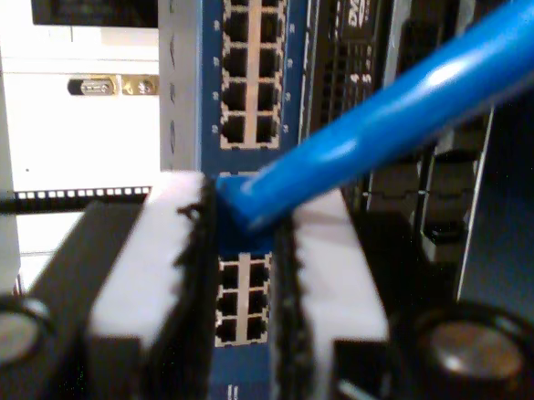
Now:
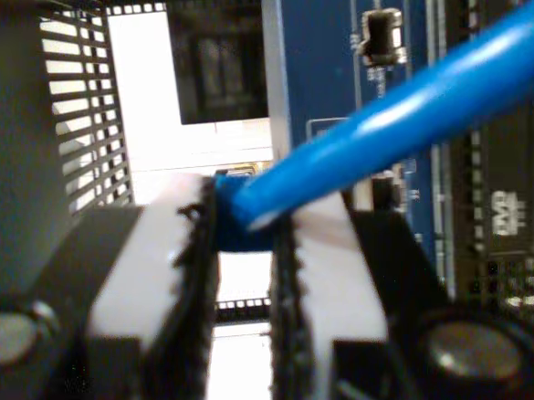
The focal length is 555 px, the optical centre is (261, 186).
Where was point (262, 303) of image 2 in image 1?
[126, 195]
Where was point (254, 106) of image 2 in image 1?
[114, 17]
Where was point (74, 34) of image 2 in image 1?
out of view
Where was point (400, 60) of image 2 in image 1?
out of view
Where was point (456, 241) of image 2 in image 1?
[322, 28]
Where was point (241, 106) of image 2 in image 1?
[99, 15]
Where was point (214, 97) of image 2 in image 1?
[69, 3]
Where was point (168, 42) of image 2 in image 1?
out of view
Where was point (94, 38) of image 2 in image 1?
out of view
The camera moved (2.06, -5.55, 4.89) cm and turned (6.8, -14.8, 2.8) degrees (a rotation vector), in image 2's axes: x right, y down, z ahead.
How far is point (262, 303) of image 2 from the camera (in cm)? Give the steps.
In image 1: (126, 195)
Lens distortion: small
With the camera's turn undone = (126, 195) rotated by (-6.8, 14.8, -2.8) degrees = (274, 263)
Disparity in y = 263 - 303 = -40 px
Pixels from centre = 263 - 186 = 77 px
Depth = (focal length × move down - pixels from centre × move ahead) / disparity = (555 × (-5.55) - 77 × 4.89) / (-40) = (-3080.25 - 376.53) / (-40) = -3456.78 / (-40) = 86.4 cm
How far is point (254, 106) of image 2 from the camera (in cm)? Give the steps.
In image 1: (114, 17)
Lens distortion: small
With the camera's turn undone = (114, 17) rotated by (-6.8, 14.8, -2.8) degrees = (257, 95)
Disparity in y = 95 - 106 = -11 px
Pixels from centre = 95 - 186 = -91 px
Depth = (focal length × move down - pixels from centre × move ahead) / disparity = (555 × (-5.55) - (-91) × 4.89) / (-11) = (-3080.25 - (-444.99)) / (-11) = -2635.26 / (-11) = 239.6 cm
